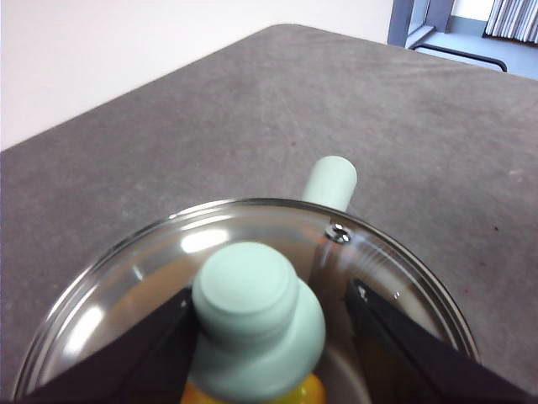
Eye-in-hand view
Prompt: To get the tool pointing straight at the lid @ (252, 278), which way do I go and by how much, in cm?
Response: 0.6 cm to the left, 1.5 cm up

